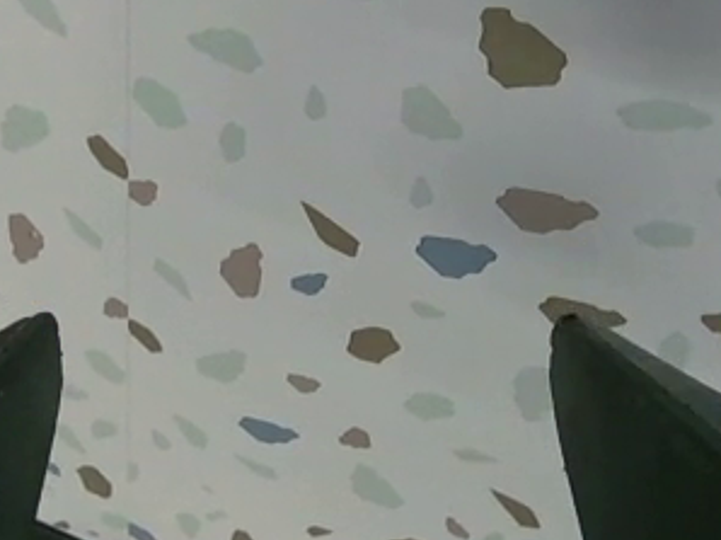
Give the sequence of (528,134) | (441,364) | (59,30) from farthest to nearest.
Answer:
(441,364), (59,30), (528,134)

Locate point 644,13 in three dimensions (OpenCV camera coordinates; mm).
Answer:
(52, -47, 173)

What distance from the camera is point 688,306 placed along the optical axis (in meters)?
0.213

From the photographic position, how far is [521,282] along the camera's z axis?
8.86 inches

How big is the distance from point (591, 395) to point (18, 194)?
19.0 cm

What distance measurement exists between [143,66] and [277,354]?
93 millimetres

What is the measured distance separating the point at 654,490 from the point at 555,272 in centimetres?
11.6

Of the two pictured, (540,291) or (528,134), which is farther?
(540,291)

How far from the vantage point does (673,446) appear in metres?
0.100

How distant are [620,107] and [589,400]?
0.078 meters

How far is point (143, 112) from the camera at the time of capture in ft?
0.750

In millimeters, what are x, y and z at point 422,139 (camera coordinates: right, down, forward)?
(13, -29, 207)

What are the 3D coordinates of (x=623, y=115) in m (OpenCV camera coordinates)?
(0.051, -0.030, 0.188)

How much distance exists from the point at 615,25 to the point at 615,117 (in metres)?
0.020

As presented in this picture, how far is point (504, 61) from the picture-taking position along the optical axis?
188 mm

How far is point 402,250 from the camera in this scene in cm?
23.1

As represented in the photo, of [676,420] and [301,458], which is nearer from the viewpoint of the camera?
[676,420]

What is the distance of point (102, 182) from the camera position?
24.9 centimetres

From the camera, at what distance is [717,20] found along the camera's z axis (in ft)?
0.556

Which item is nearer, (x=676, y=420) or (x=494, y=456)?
(x=676, y=420)

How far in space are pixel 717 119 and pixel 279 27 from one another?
9.0cm

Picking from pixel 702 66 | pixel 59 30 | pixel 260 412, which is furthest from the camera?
pixel 260 412

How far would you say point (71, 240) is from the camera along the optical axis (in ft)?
0.883
